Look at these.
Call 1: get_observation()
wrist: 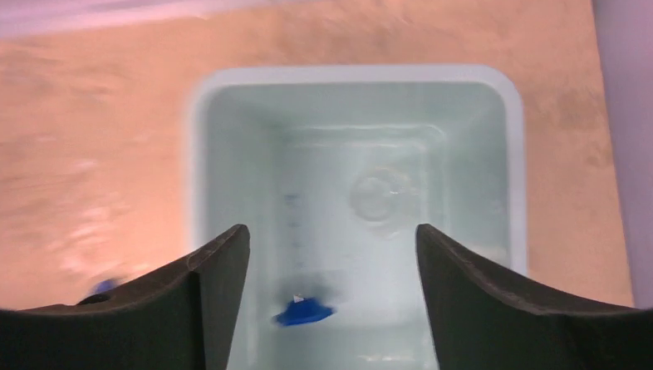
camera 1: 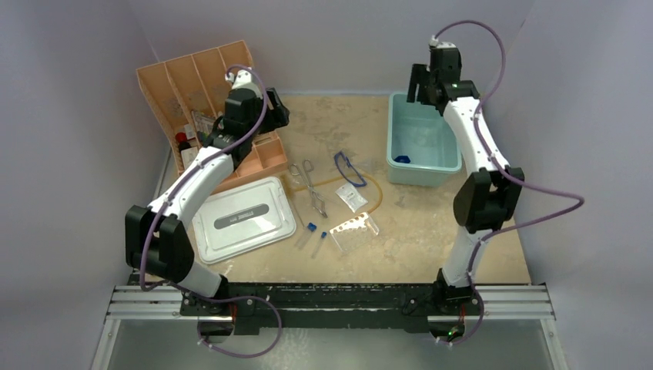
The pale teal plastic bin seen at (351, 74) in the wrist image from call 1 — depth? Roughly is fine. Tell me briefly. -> Maybe 233 mm.
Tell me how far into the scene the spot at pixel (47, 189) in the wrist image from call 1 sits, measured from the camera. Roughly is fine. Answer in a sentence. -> I'd estimate 380 mm.
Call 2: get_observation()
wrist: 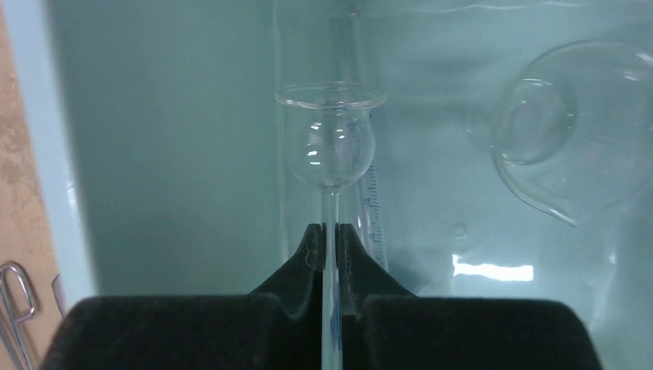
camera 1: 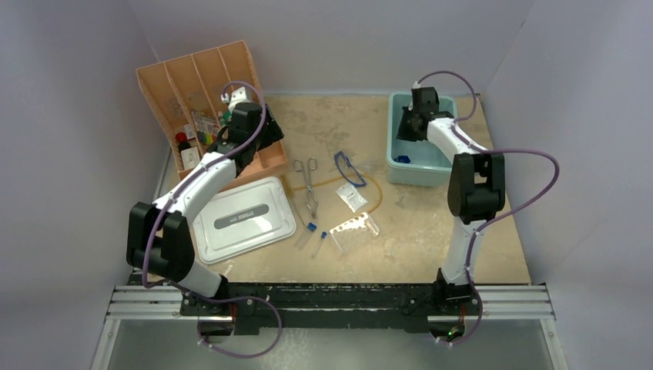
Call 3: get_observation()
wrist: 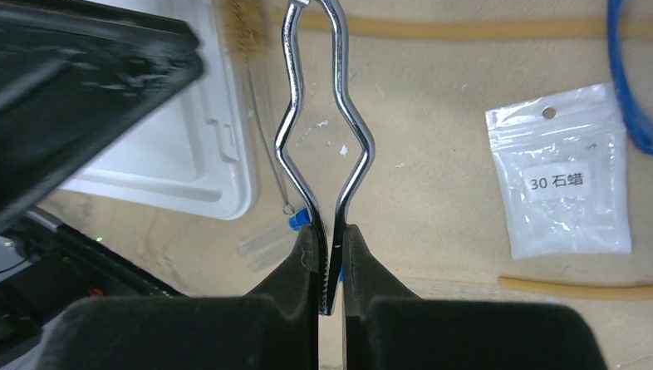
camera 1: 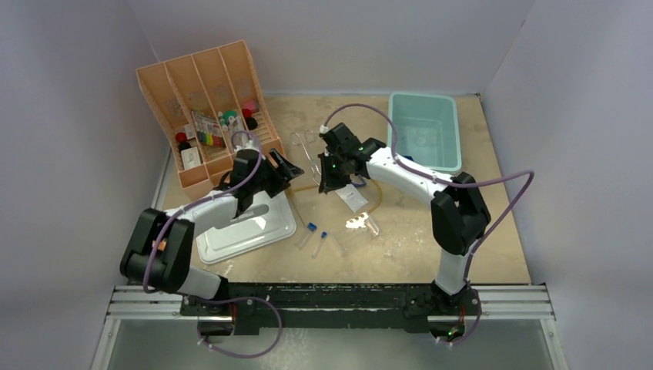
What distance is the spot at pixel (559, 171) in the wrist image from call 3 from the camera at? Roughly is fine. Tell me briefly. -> Roughly 186 mm.
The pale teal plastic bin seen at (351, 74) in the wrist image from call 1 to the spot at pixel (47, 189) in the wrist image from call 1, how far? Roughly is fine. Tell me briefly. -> Looks like 348 mm.
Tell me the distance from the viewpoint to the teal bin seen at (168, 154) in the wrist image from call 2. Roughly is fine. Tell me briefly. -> Looks like 108 mm.
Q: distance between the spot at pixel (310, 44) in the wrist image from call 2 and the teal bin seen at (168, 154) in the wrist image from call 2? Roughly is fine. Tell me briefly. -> Looks like 123 mm.
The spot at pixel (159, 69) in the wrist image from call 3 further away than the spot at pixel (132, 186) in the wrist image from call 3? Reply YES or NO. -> NO
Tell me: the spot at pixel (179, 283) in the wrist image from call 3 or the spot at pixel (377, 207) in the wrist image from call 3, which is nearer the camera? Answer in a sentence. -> The closer one is the spot at pixel (377, 207) in the wrist image from call 3.
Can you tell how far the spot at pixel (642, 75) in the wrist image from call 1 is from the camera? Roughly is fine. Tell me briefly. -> Around 342 mm.
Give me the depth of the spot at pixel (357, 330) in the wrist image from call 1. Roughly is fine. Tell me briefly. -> 363 mm.
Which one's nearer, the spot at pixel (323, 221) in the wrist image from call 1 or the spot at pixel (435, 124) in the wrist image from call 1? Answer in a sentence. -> It looks like the spot at pixel (435, 124) in the wrist image from call 1 is nearer.
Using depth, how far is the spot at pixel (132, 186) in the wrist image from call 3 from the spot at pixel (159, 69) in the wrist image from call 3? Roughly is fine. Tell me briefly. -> Around 235 mm.
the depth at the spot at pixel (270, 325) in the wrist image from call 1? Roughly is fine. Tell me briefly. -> 354 mm from the camera.
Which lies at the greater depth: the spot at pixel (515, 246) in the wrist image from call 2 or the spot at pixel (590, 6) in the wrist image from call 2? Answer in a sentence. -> I think the spot at pixel (515, 246) in the wrist image from call 2.
